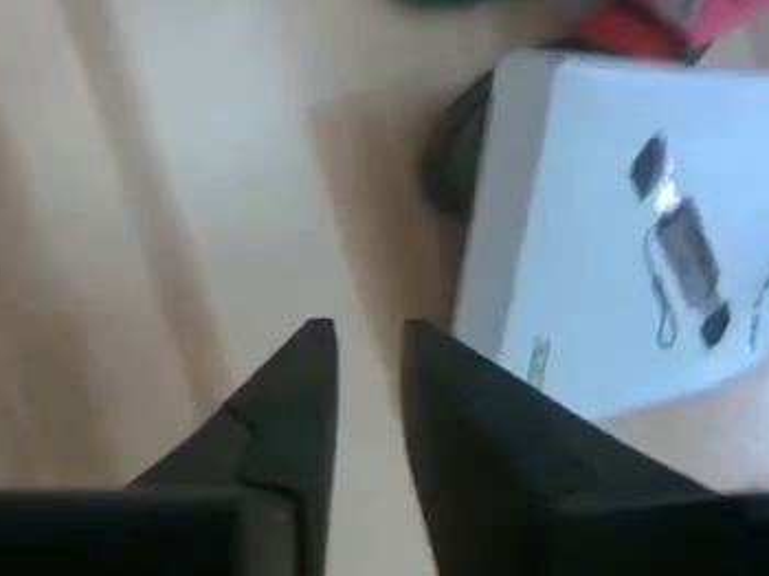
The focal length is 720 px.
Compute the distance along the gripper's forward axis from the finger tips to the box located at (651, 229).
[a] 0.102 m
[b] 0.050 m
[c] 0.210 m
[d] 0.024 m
b
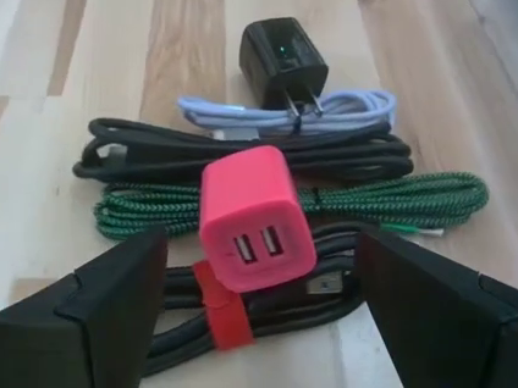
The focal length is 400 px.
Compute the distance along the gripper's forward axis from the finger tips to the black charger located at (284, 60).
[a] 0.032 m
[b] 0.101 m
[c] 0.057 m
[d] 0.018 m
b
